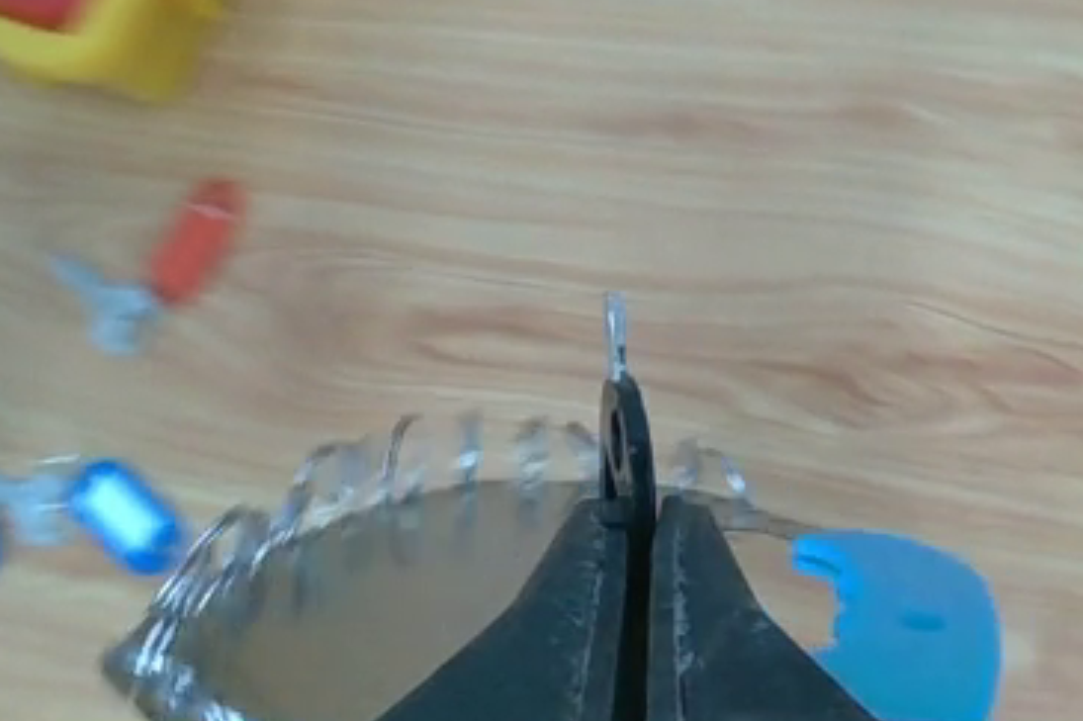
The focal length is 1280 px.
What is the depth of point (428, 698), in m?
0.088
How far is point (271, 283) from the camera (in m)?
0.440
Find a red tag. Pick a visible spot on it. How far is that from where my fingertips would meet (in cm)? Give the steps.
Where the fingertips would meet: at (585, 532), depth ~ 14.9 cm
Red tag: at (209, 224), depth ~ 44.8 cm
Forward = object depth - fingertip depth = 44.8 - 14.9 = 29.9 cm
Right of the fingertips ~ -14.5 cm
Down from the fingertips ~ -7.2 cm
Distance = sqrt(forward**2 + right**2 + down**2) = sqrt(29.9**2 + (-14.5)**2 + (-7.2)**2) = 34.0 cm
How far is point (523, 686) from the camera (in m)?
0.090
